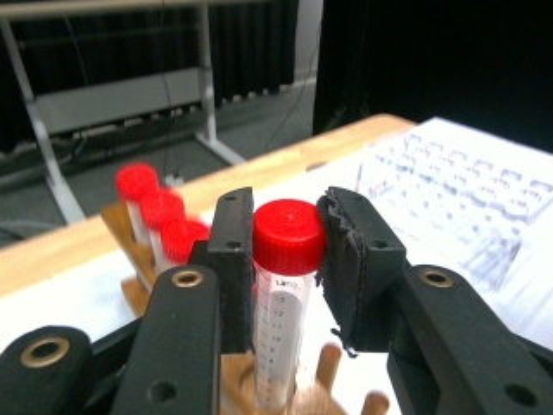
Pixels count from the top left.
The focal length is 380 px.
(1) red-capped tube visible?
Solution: yes
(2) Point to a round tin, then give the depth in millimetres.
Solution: I don't see a round tin.
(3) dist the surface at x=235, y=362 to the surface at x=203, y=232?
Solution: ~57 mm
